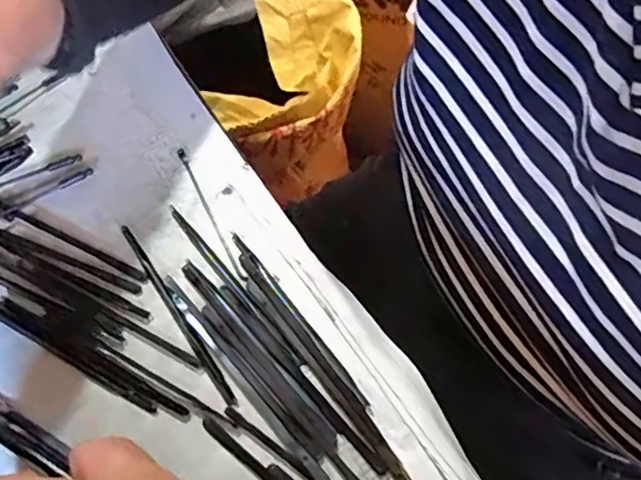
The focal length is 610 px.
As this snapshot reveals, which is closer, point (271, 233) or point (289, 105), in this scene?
point (271, 233)

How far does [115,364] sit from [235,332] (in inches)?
1.98

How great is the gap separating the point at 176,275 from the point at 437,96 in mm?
134

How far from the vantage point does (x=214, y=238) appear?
275 millimetres

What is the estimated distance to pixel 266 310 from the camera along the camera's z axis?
25.4cm

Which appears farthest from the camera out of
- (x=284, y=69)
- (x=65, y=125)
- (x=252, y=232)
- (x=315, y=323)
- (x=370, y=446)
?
(x=284, y=69)

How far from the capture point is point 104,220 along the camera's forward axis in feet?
0.935

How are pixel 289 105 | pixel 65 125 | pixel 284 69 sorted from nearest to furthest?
pixel 65 125, pixel 289 105, pixel 284 69

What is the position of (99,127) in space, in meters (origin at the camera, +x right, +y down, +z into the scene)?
(-0.114, -0.058, 0.314)

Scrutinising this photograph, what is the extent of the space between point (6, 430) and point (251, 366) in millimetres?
98

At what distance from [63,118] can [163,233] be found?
0.096 m

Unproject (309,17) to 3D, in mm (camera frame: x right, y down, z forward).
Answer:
(-13, -273, 744)

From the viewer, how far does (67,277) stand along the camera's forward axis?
0.271 m

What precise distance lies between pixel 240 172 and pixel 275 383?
10.7cm

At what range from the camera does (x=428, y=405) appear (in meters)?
0.229

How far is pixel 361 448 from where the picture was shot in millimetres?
224

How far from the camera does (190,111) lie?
315 millimetres

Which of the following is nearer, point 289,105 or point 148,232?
point 148,232

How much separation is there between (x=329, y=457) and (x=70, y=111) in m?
0.222

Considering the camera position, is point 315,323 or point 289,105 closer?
point 315,323

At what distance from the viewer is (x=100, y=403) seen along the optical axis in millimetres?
240

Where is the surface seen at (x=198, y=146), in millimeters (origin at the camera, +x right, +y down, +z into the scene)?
(-61, -47, 305)

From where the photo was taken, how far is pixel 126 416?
237 mm
